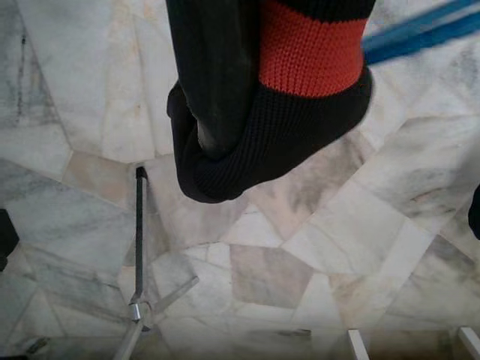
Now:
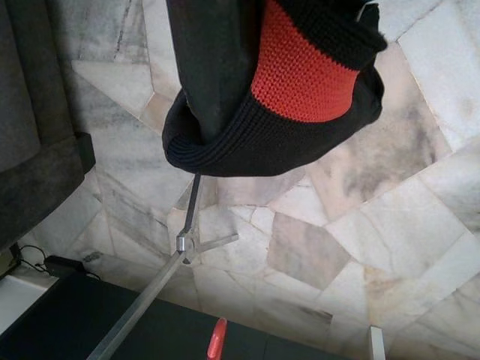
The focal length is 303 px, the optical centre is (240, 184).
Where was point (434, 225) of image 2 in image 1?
[378, 220]
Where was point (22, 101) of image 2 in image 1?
out of view
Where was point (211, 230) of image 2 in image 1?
[168, 279]
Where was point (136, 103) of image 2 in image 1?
[55, 166]
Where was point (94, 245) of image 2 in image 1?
[38, 331]
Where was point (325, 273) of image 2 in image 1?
[293, 291]
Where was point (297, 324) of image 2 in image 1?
[279, 349]
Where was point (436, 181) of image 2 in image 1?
[369, 180]
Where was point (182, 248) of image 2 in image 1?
[138, 316]
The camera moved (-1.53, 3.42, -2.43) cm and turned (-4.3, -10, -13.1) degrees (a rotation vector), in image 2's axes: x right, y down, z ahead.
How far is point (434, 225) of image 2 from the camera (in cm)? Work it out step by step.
Same point in image 1: (378, 220)
Lens distortion: small
Corrected for the turn = (378, 220) rotated by (4.3, 10, 13.1) degrees = (435, 239)
Parallax in y = 239 - 225 = 14 px
Pixels from centre = 239 - 184 = 55 px
Depth = (focal length · move down - pixels from centre · move ahead) / parallax = (303 · 3.42 - 55 · (-2.43)) / 14 = (1036.26 - (-133.65)) / 14 = 1169.91 / 14 = 83.6 cm
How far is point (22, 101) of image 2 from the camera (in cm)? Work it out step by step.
Same point in image 1: out of view, so can't triangulate
Depth by eye ≈ 74.3 cm
